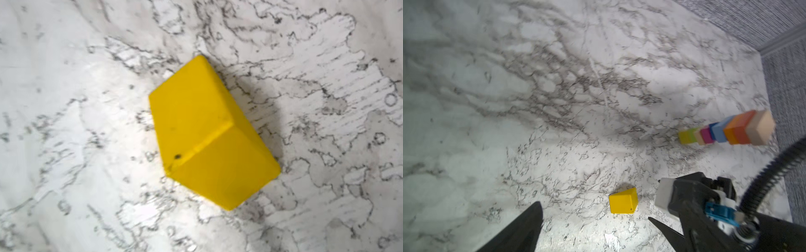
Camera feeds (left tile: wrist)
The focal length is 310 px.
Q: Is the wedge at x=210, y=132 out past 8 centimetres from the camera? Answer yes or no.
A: yes
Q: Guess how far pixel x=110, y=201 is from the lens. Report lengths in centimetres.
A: Approximately 14.8 centimetres.
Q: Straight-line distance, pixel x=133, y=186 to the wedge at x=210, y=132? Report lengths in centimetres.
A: It comes to 5.5 centimetres.
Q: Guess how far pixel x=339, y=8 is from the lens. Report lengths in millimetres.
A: 114 millimetres.
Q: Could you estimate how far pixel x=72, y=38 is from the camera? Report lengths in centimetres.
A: Roughly 14.2 centimetres from the viewpoint.
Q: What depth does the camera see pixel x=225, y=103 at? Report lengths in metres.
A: 0.107 metres or so.
